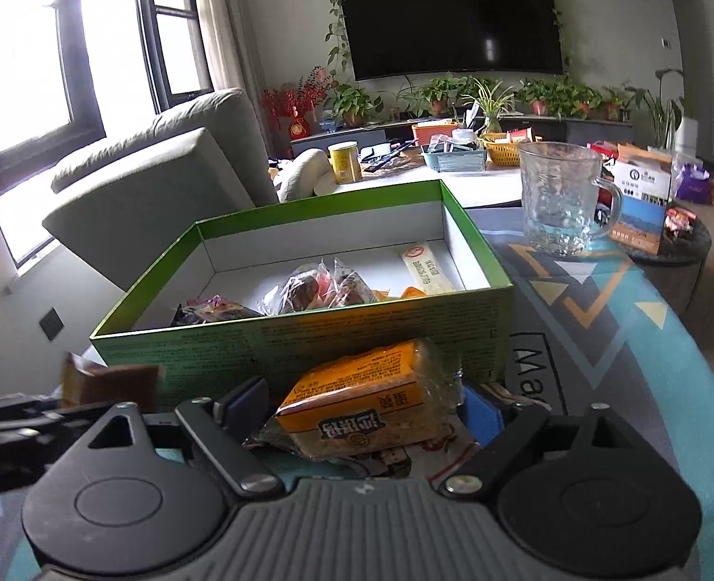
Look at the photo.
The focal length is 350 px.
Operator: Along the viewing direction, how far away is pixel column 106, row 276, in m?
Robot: 0.830 m
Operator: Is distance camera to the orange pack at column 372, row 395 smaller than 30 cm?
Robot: yes
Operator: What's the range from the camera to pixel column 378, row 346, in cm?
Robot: 18.3 cm
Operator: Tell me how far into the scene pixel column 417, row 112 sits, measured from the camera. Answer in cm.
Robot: 224.7 cm
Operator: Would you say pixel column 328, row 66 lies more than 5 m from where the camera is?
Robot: no
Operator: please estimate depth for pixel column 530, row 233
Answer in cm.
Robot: 31.9 cm
